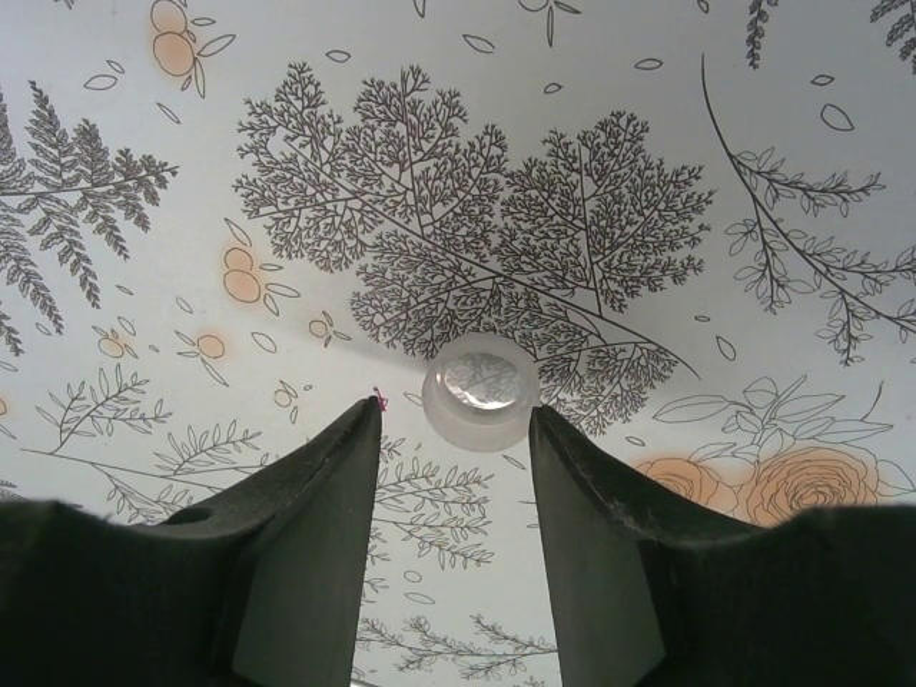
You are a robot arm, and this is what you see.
how much do we shift the wrist sideways to center the fingers on the small white bottle cap near (481,390)
I need it in mm.
Answer:
Right by 8mm.
How far must the jaws travel forward to reach the level of the small white bottle cap near (481,390) (mm)?
Answer:
12mm.
